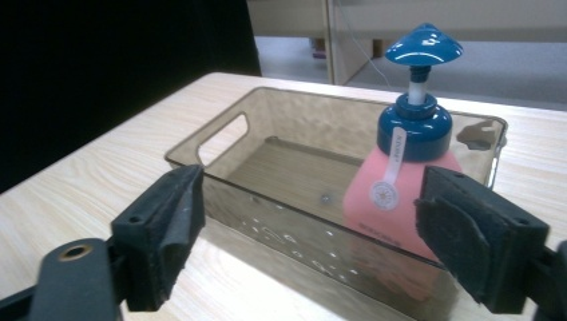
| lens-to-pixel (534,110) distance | 0.358 m |
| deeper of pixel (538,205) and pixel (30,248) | pixel (30,248) |
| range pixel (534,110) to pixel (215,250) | 0.413 m |
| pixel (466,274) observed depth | 0.075 m |
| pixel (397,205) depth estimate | 0.164 m |
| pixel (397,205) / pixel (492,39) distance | 1.549 m |
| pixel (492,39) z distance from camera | 1.302 m |
